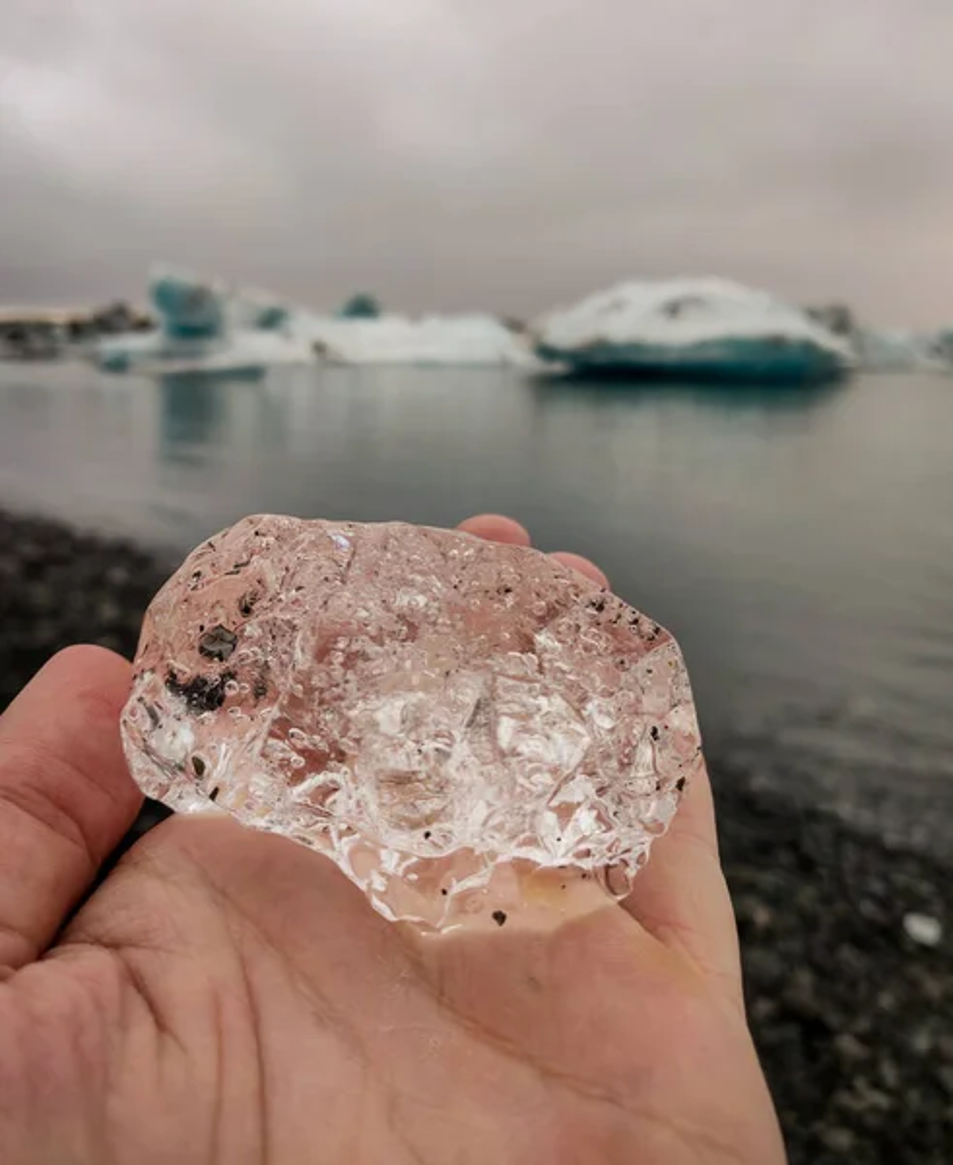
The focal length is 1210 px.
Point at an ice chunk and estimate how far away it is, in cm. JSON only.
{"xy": [414, 711], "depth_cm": 18.5}
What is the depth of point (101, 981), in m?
0.174
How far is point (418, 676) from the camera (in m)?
0.186
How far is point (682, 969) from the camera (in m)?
0.185
